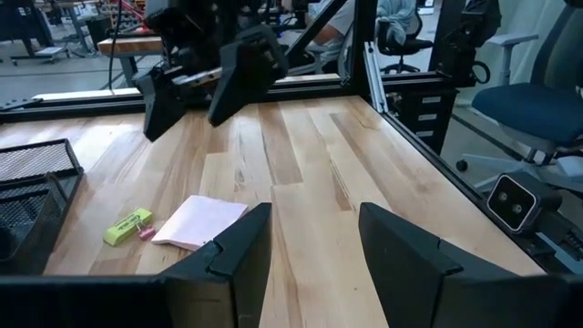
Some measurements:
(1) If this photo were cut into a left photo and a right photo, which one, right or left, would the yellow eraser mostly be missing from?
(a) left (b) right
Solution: b
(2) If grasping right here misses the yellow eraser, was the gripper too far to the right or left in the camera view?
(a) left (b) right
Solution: b
